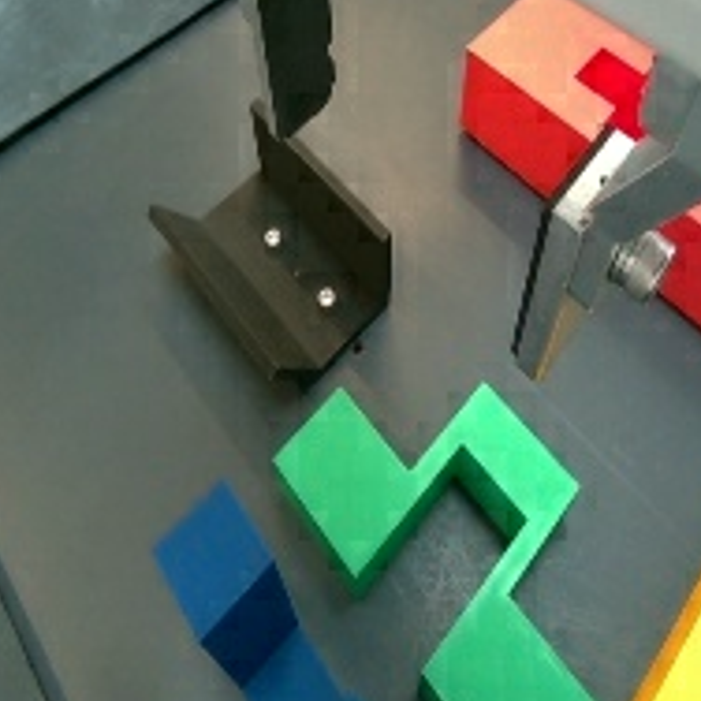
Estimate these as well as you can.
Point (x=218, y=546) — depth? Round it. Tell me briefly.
The camera is 20 cm from point (x=218, y=546).

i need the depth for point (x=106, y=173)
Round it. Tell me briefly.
41 cm, roughly.

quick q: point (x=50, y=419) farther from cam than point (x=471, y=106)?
No

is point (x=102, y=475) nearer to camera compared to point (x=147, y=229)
Yes

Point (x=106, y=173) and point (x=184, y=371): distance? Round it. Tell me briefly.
They're about 14 cm apart.

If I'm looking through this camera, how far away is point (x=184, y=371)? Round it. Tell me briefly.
The camera is 34 cm from point (x=184, y=371).

